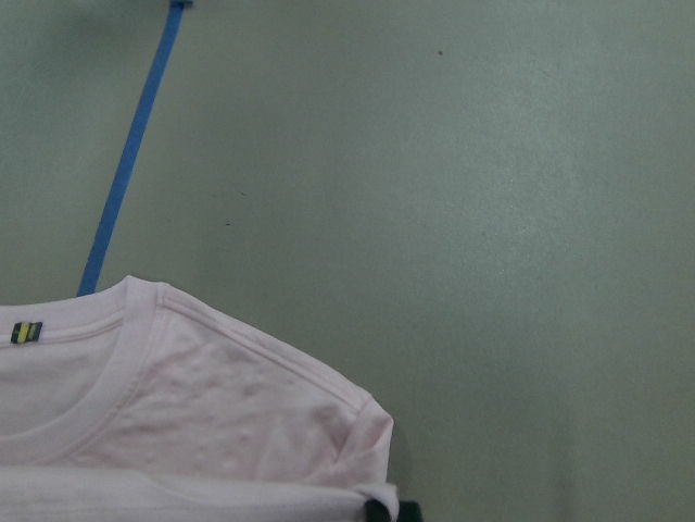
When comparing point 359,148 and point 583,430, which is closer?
point 583,430

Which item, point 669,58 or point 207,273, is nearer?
point 207,273

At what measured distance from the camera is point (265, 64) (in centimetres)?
33.1

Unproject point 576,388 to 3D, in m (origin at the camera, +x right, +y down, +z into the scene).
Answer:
(0.117, 0.067, 0.259)

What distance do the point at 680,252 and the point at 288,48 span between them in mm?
269

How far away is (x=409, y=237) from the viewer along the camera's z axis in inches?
11.31

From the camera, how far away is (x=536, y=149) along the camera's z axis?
0.302 metres

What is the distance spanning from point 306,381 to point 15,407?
0.159 m

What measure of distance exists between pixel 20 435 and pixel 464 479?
0.231 meters

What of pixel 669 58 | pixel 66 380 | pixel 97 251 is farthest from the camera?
pixel 669 58

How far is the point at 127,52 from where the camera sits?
0.339m

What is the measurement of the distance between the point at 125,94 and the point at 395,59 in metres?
0.179

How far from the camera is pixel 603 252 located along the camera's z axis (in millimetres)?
280

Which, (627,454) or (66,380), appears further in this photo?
(66,380)

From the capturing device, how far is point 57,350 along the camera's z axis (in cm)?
27.7

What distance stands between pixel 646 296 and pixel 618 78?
0.461ft

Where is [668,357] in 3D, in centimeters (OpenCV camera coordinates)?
(16.7, 5.1, 26.1)

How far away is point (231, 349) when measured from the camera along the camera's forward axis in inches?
10.47

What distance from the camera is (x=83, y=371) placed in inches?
10.72

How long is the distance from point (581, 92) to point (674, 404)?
0.188m

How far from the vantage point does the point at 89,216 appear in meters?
0.304

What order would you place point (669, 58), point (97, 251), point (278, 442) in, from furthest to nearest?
1. point (669, 58)
2. point (97, 251)
3. point (278, 442)

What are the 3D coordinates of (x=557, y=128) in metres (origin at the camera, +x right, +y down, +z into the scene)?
(0.127, -0.079, 0.306)
